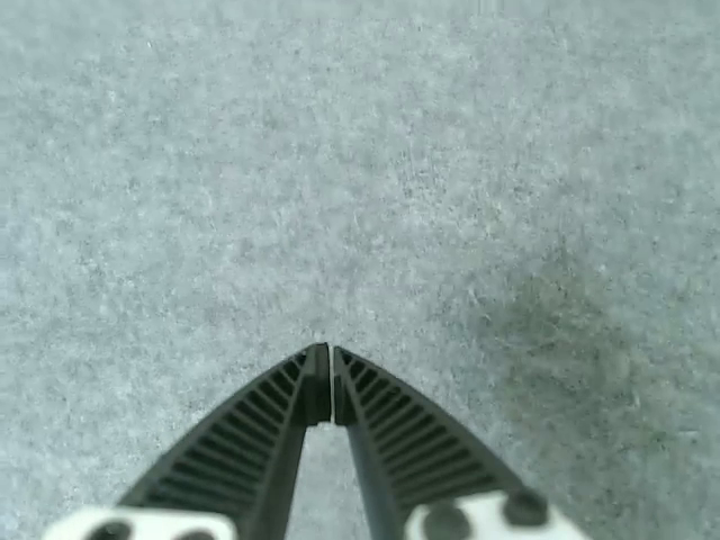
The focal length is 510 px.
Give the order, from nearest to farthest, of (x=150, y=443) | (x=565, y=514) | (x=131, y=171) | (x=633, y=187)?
(x=565, y=514), (x=150, y=443), (x=633, y=187), (x=131, y=171)

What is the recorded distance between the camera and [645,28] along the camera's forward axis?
36.9 cm

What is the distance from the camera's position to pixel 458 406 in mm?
294

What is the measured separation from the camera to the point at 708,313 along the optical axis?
0.986 ft

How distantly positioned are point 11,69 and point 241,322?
11.41 inches

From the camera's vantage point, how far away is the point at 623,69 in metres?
0.36

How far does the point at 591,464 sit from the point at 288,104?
303 mm

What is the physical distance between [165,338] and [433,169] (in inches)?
8.12

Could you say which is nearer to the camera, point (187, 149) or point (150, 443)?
point (150, 443)

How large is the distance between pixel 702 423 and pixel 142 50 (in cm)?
45.6

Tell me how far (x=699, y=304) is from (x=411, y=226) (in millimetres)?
177

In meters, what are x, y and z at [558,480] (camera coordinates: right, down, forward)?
(0.109, 0.114, 0.278)

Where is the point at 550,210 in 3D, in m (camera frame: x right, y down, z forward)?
(0.124, -0.039, 0.329)

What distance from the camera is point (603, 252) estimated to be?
317 mm

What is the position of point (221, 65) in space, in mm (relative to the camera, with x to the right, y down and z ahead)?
(-104, -156, 387)

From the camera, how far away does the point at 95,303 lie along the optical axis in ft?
1.08

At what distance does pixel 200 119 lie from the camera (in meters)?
0.37

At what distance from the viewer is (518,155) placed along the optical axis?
343mm

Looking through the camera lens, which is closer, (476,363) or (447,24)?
(476,363)

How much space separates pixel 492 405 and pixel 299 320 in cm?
12.5

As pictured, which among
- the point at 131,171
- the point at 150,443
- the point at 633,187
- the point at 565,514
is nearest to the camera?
the point at 565,514

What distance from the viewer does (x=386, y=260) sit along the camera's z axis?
0.33 metres

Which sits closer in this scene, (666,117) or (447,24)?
(666,117)
